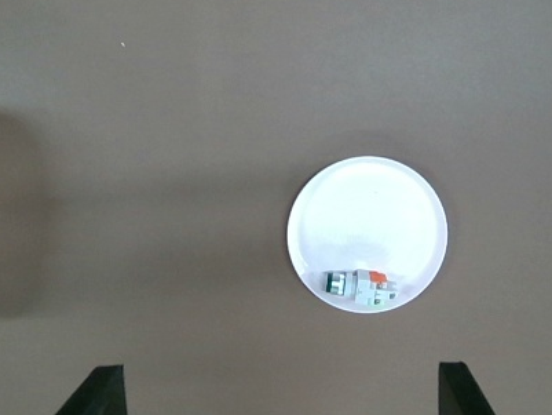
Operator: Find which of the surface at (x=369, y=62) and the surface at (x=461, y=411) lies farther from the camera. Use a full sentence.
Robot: Of the surface at (x=369, y=62) and the surface at (x=461, y=411), the one sitting further away is the surface at (x=369, y=62).
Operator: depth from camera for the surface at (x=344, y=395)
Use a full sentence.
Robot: The distance between the camera and the surface at (x=344, y=395) comes out to 66.8 centimeters.
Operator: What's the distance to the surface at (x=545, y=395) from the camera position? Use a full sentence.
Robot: The depth of the surface at (x=545, y=395) is 64.5 centimeters.
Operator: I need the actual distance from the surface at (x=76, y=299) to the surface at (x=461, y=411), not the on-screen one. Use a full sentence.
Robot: In the real scene, the surface at (x=76, y=299) and the surface at (x=461, y=411) are separated by 62.8 centimeters, point to point.
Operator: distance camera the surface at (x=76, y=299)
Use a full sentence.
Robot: The surface at (x=76, y=299) sits 67.7 centimeters from the camera.
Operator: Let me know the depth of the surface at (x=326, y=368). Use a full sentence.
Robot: The distance from the camera to the surface at (x=326, y=368) is 66.4 centimeters.
